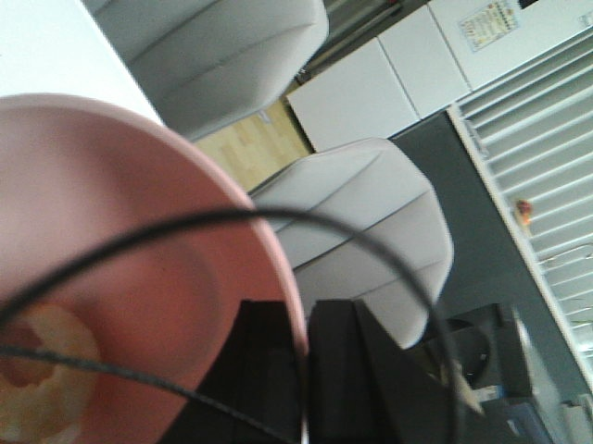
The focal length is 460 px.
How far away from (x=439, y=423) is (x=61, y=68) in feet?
1.63

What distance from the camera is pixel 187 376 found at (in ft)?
0.55

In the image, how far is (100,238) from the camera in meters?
0.17

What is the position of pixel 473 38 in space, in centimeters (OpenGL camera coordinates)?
(103.5, 100.0, -265.8)

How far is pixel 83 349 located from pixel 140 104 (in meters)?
0.42

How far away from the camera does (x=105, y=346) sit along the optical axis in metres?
0.18

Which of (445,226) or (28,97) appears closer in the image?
(28,97)

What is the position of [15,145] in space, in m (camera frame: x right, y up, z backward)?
(-0.082, 0.019, -0.136)

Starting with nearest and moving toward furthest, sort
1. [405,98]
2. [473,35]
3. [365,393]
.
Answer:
[365,393] < [473,35] < [405,98]

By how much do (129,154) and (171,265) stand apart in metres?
0.05

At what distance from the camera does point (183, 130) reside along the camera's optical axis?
0.95 m

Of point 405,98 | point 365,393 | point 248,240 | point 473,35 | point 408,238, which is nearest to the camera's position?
point 365,393

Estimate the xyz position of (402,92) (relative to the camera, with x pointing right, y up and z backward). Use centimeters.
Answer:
(68.5, 74.6, -288.2)

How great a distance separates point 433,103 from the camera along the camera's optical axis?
2840 millimetres

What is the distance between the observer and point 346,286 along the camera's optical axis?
1072mm

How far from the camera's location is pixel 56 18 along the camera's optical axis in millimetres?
488

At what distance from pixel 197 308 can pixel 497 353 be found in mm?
1831

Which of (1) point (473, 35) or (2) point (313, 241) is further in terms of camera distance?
(1) point (473, 35)

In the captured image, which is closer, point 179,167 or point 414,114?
point 179,167

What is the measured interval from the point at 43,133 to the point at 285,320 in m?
0.09

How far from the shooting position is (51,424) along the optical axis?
160 mm

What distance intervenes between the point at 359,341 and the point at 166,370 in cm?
9.5

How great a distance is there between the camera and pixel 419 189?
3.460ft
